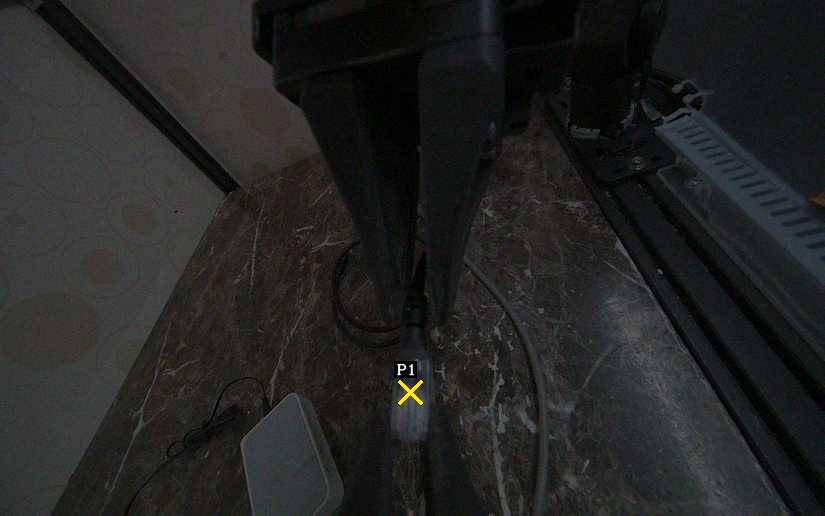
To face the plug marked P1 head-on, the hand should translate 0.2 centimeters right and 1.3 centimeters up.
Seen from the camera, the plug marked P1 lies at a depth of 8.8 centimeters.
